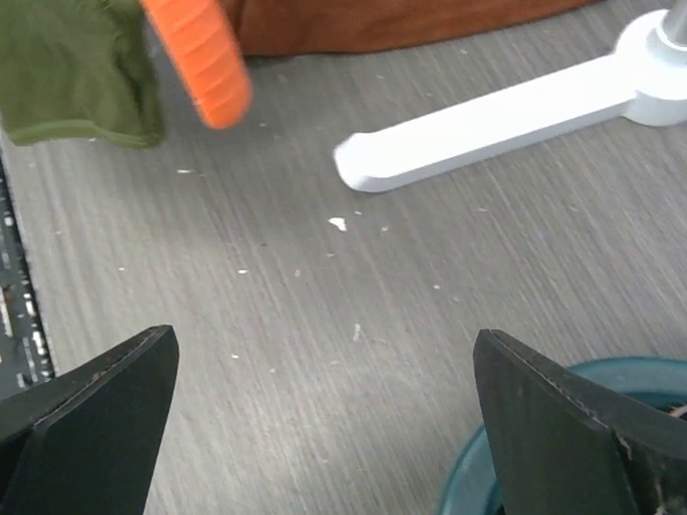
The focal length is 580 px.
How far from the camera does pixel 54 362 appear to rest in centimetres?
34.5

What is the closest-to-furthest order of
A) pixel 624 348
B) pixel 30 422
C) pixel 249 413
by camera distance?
pixel 30 422, pixel 624 348, pixel 249 413

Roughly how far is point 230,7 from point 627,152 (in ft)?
0.823

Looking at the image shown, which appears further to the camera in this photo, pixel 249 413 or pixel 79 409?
pixel 249 413

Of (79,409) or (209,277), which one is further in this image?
(209,277)

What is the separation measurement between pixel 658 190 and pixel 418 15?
0.563ft

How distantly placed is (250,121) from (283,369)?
0.157 meters

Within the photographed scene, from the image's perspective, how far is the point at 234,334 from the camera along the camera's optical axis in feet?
1.091

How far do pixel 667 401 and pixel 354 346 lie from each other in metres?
0.155

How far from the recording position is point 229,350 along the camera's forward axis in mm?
330

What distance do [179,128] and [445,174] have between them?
0.173 m

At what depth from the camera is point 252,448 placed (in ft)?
1.027

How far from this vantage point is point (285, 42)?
359 millimetres

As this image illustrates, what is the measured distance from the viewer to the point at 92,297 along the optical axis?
0.352 metres

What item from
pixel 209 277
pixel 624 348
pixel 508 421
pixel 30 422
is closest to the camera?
pixel 30 422

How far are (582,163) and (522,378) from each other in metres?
0.249

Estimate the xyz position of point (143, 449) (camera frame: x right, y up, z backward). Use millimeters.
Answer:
(-43, -42, -123)

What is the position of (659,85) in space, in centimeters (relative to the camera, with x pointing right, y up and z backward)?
(16.4, 8.9, -30.5)

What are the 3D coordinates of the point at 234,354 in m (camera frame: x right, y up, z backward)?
(-0.062, -0.055, -0.329)

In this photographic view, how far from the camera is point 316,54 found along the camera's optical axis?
1.227ft

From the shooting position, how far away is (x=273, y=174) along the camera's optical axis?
1.169 feet

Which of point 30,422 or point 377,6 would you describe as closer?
point 30,422

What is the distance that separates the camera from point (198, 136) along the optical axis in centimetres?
37.2
